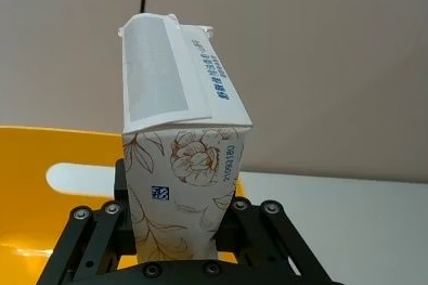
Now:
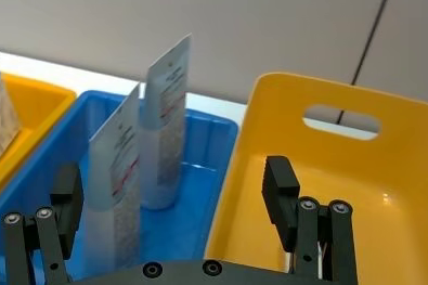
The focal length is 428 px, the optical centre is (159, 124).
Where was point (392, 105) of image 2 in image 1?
hidden
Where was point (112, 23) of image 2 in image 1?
out of view
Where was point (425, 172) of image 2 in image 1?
hidden
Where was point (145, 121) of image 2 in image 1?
out of view
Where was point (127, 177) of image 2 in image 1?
out of view
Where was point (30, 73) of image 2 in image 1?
out of view
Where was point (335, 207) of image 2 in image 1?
on the gripper
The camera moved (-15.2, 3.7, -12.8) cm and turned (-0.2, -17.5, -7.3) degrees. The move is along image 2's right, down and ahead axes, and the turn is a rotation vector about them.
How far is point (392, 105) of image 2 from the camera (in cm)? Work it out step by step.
Match in image 1: hidden, so can't triangulate
Estimated depth ≈ 43.6 cm
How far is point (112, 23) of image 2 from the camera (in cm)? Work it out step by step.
Match in image 1: out of view, so can't triangulate
Estimated depth ≈ 61.5 cm
